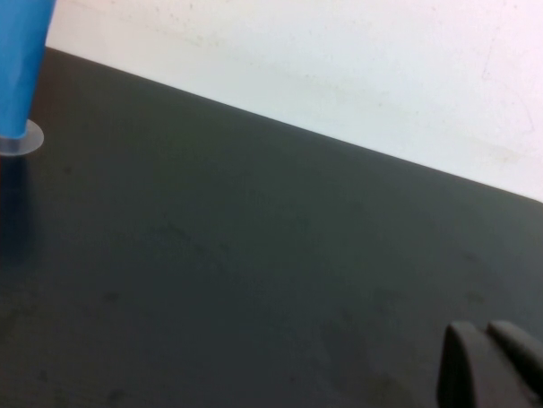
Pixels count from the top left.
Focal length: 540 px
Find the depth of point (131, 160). It's 0.452 metres away.
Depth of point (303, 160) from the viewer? It's roughly 0.553 metres from the lens.
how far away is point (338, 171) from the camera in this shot Estimated at 0.562 metres.
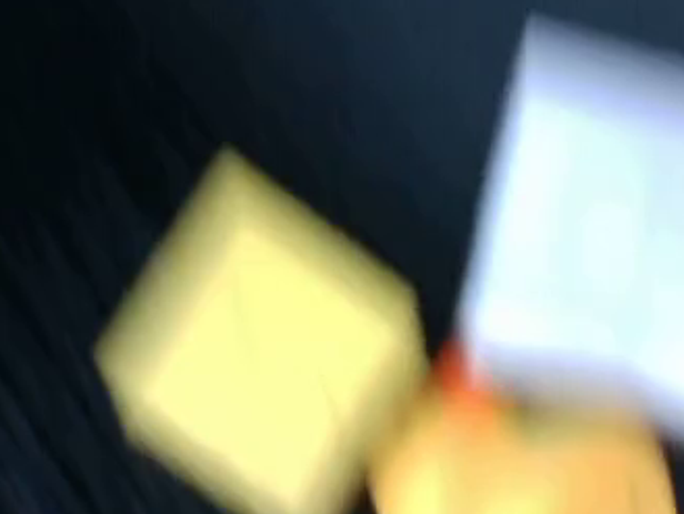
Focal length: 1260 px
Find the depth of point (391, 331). It's 0.215 metres away.
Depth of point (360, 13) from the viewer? It's roughly 0.227 metres from the lens.
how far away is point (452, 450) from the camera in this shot Estimated at 0.211 metres.
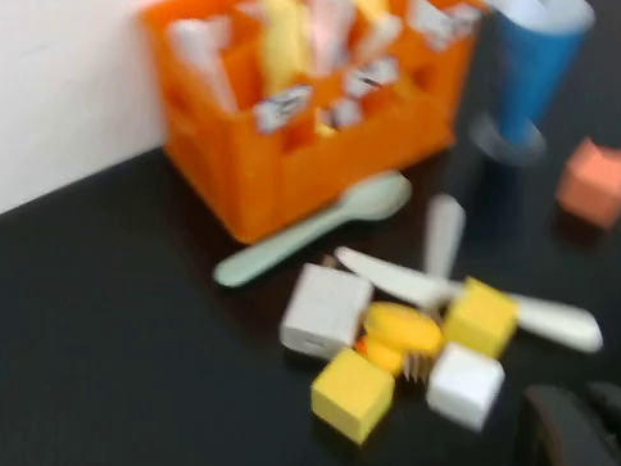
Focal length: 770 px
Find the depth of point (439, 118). It's 0.600 metres away.
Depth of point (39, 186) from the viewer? It's roughly 0.584 metres from the lens.
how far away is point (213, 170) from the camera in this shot Estimated at 0.531 metres.
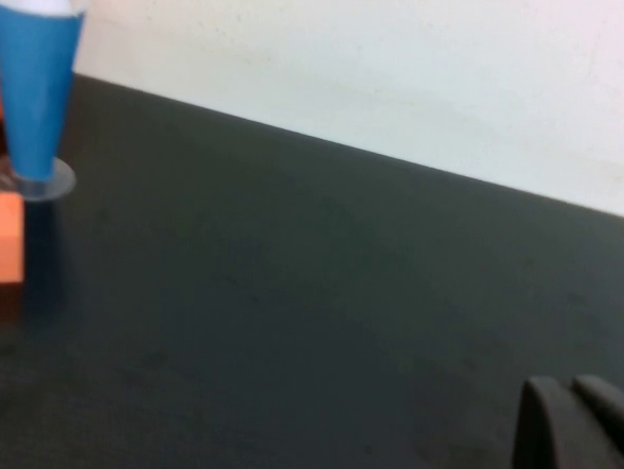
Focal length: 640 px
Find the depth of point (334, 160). It's 0.572 metres away.
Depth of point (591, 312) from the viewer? It's roughly 0.514 metres from the lens.
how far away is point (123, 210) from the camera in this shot Estimated at 0.433 metres.
